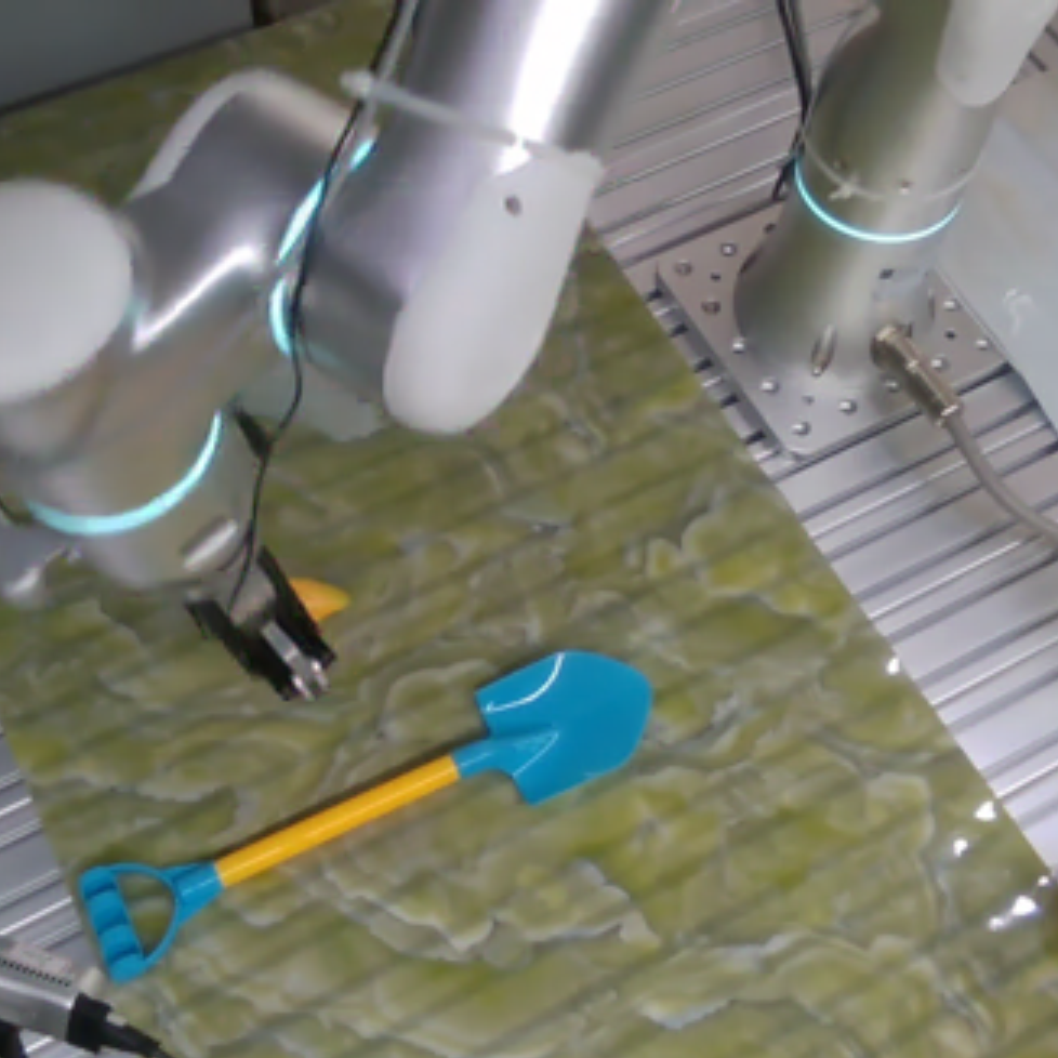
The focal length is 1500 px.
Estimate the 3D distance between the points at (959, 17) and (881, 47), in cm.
7.6
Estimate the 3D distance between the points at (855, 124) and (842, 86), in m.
0.03
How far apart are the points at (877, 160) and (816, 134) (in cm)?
5.6
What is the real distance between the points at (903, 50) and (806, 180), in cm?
15.2
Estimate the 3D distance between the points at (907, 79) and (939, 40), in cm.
4.6
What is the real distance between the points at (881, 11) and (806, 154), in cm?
14.7
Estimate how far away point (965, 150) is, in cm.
101.9
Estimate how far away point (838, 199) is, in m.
1.06
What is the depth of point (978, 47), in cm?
90.8
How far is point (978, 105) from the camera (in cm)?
97.8
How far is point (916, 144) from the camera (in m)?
1.00
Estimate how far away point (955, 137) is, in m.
1.00
